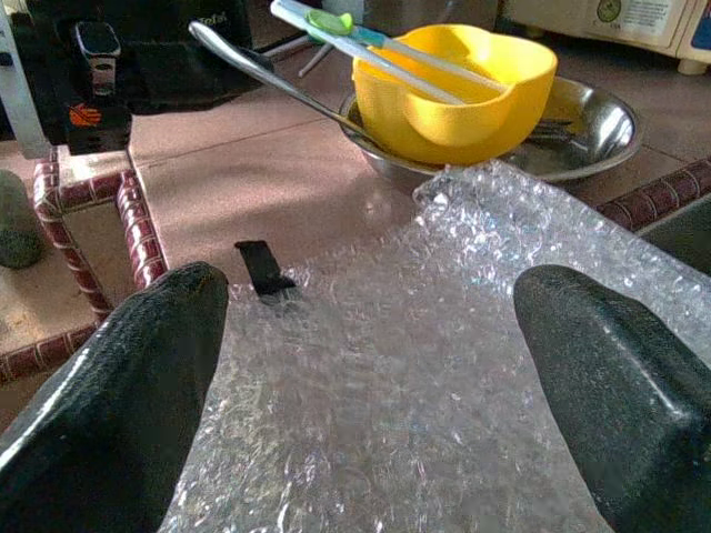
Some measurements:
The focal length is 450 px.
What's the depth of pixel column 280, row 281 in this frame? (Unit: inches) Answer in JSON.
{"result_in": 7}
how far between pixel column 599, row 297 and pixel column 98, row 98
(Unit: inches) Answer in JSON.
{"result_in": 8}
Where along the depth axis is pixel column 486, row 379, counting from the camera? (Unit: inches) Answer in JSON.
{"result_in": 5}
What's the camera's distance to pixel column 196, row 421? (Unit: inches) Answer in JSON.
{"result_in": 3}
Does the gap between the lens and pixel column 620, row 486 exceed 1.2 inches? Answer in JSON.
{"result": true}
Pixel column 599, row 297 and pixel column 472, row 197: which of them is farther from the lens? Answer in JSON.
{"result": "pixel column 472, row 197"}
